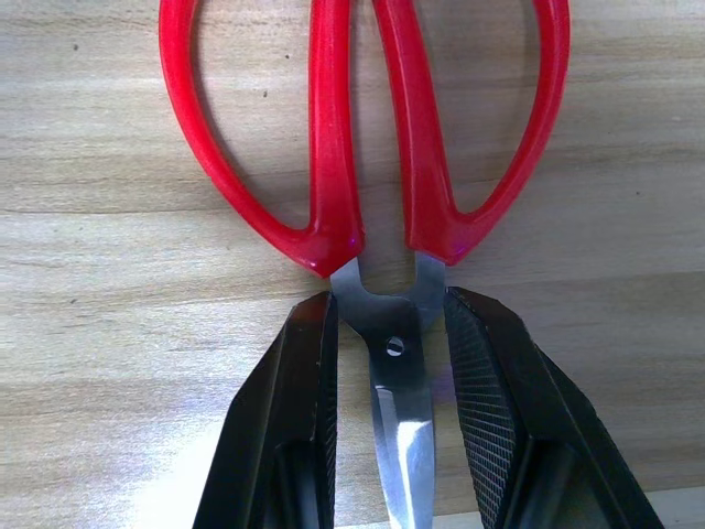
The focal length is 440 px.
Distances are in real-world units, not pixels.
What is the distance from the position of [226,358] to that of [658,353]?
11.3 centimetres

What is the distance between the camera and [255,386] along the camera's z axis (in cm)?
7.1

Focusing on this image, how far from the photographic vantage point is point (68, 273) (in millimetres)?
100

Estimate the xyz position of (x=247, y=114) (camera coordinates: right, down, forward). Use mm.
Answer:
(-24, -35, 100)

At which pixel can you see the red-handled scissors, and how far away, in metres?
(333, 149), 0.097 metres

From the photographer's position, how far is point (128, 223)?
0.330ft

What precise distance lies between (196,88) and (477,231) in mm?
74

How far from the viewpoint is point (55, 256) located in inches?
3.93

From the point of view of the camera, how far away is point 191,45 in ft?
0.32

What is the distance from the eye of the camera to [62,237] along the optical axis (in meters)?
0.10

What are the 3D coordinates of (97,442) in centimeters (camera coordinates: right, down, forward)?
(-6.1, 4.3, 10.4)

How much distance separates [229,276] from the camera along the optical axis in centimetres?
10.3

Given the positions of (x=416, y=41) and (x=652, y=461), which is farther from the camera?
(x=652, y=461)

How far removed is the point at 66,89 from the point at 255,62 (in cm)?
4.3

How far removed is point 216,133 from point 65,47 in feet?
0.12

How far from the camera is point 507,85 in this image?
0.10m
